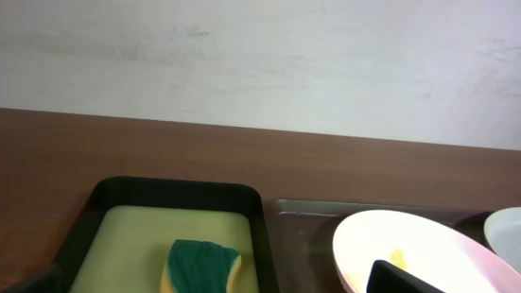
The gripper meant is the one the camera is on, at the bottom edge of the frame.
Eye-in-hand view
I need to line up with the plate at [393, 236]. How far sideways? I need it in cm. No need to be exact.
right: 21
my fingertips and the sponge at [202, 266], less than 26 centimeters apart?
yes
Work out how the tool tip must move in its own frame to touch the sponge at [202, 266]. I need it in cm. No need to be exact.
left: 1 / down: 12 / forward: 14
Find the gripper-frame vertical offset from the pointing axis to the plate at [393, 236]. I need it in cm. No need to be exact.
down: 16
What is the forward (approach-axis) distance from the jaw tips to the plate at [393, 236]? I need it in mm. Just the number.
228
